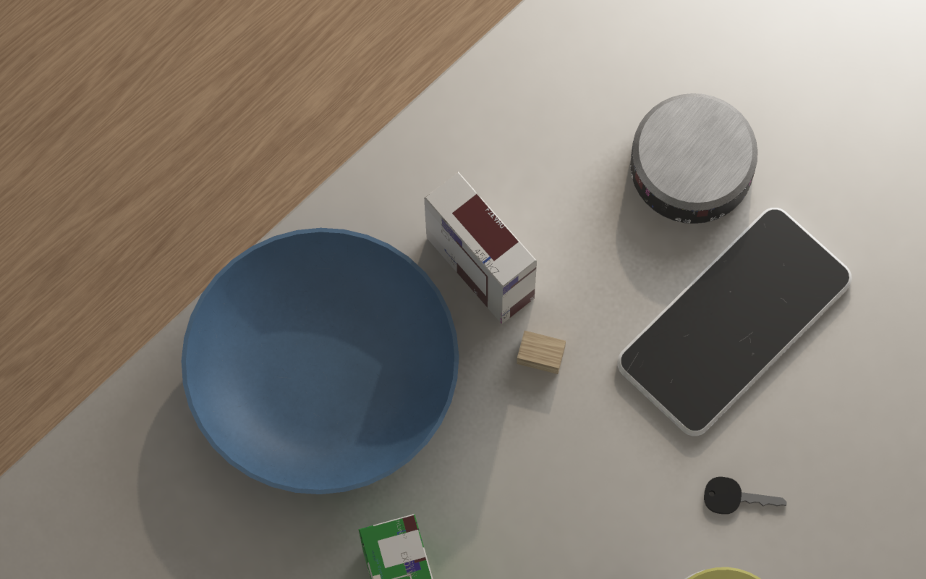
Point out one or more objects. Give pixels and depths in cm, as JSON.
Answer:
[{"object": "block", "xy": [541, 352], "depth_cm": 170.0}, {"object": "key", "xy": [733, 496], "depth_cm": 168.0}]

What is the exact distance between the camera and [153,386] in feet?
5.608

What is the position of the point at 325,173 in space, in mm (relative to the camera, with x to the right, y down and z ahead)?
(-134, -113, 2476)

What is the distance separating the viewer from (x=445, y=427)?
169.9cm

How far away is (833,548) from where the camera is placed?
1.672m

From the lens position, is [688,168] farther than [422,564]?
Yes

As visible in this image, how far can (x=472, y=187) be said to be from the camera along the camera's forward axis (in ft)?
5.748

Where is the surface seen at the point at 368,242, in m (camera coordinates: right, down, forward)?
(-0.063, -0.031, 1.704)

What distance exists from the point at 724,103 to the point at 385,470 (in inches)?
13.54

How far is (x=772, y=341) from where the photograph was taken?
1.708 meters

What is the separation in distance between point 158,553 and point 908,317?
0.528 m

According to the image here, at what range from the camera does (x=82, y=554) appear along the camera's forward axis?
167.4cm

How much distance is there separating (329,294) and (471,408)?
0.407 feet

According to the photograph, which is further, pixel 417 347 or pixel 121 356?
pixel 121 356

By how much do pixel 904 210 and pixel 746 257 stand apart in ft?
0.383

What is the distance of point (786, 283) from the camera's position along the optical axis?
5.645ft

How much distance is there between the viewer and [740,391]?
1.697 metres

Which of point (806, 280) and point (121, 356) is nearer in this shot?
point (806, 280)
